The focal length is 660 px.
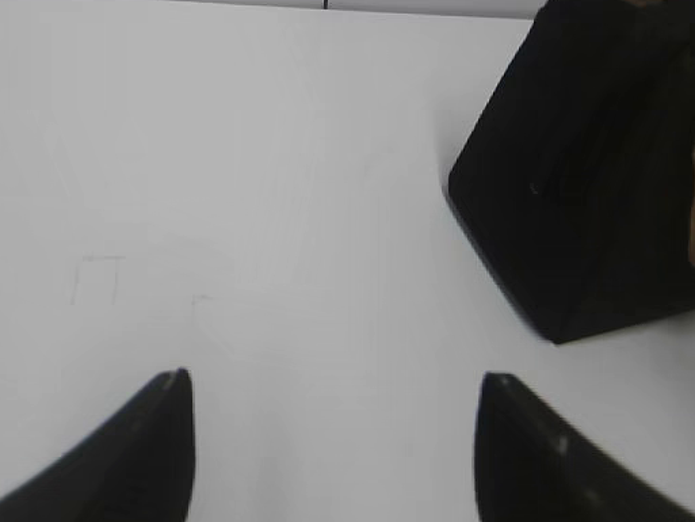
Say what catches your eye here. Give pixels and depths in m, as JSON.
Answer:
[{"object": "bag", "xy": [607, 167], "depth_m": 0.352}]

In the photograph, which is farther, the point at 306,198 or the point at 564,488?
the point at 306,198

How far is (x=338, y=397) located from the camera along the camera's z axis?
0.385 m

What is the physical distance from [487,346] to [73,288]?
263 mm

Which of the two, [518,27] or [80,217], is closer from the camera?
[80,217]

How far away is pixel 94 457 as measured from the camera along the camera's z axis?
3.41 inches

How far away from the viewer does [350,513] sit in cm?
34.3

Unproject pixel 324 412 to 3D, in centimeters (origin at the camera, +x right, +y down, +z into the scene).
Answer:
(-1.3, 8.6, 37.8)

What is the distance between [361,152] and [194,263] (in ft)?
0.570

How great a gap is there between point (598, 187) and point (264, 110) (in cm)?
29.9

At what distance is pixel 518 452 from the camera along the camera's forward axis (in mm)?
97

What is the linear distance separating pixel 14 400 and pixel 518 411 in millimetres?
342

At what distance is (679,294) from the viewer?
0.412 meters

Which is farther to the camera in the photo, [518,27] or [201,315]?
[518,27]

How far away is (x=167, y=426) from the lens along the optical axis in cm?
10.1

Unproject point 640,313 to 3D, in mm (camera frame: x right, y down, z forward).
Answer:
(178, 32, 416)

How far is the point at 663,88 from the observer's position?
31.7cm

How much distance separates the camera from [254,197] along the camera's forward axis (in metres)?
0.488
